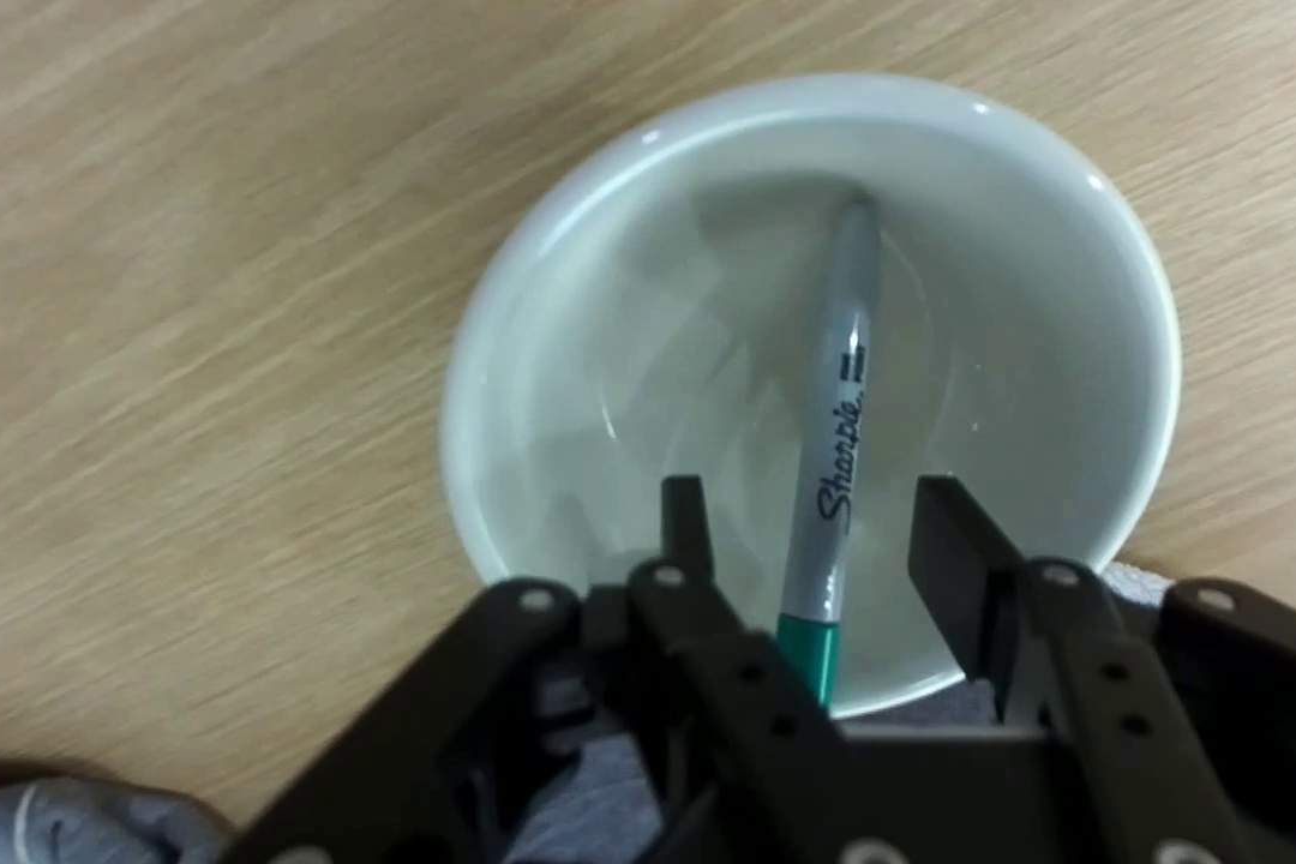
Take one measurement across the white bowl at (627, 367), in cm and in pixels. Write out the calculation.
True size ≈ 12.5 cm
Opposite edges: (500, 251), (1149, 496)
Apparent size = √((1149 - 500)² + (496 - 251)²) = 694 px
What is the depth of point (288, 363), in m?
0.209
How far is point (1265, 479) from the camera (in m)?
0.237
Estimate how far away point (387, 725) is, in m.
0.094
